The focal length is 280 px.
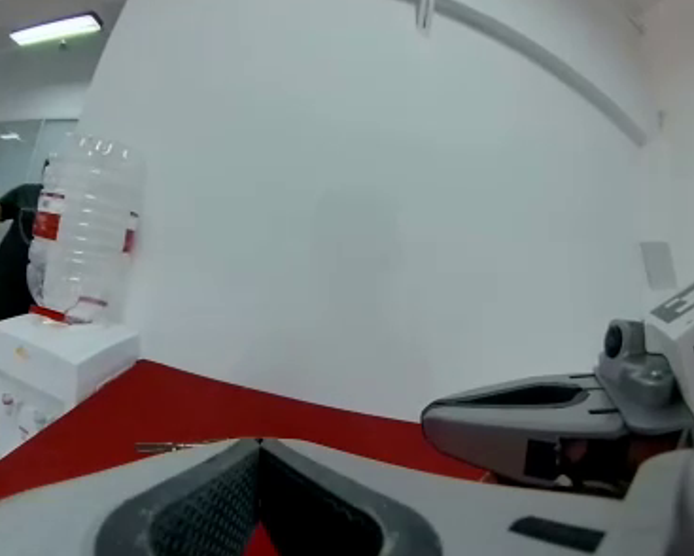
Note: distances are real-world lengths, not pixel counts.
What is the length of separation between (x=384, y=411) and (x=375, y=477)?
2.792 ft

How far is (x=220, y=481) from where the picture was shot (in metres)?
0.064

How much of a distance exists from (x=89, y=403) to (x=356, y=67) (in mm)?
1128

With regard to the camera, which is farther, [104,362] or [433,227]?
[433,227]

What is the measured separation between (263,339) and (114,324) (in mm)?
435

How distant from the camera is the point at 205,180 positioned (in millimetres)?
698

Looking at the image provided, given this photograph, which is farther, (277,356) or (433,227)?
(433,227)

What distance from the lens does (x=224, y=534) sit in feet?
0.200

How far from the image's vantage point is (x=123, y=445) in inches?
13.21

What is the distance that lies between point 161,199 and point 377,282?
649 millimetres

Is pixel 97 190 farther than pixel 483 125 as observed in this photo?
No

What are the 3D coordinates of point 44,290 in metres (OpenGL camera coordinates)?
(-0.642, -0.014, -0.393)

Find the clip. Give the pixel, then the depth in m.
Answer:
[163, 445], 0.382 m

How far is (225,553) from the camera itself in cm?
6.0

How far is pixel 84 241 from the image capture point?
1.422ft

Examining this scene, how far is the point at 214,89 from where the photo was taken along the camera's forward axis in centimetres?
69.6

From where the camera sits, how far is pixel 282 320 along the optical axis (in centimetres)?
75.8

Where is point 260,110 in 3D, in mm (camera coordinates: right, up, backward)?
(-219, 481, -729)
